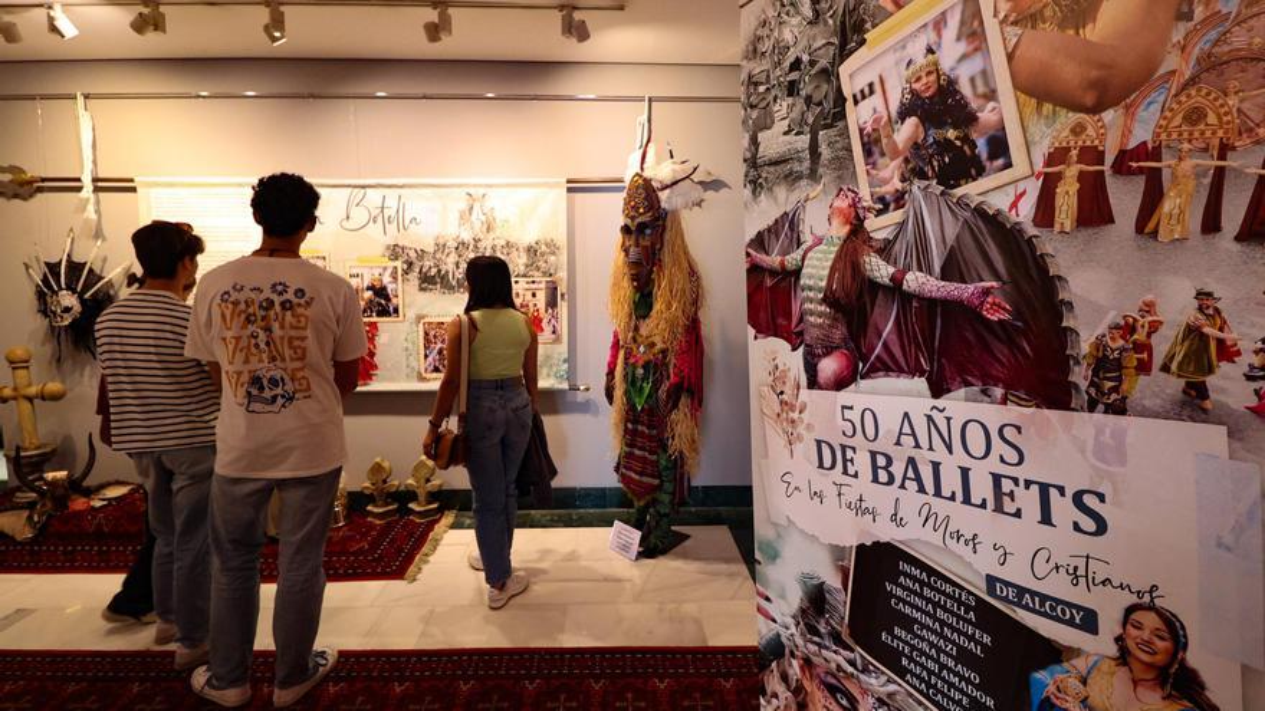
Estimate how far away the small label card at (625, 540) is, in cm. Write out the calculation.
Edges: (625, 523), (625, 559)
True size: about 17.6 cm
Apparent size = 559 - 523 = 36 px
Focal length: about 600 px
Depth = focal length * true size / apparent size = 600 * 17.6 / 36 = 293.3 cm
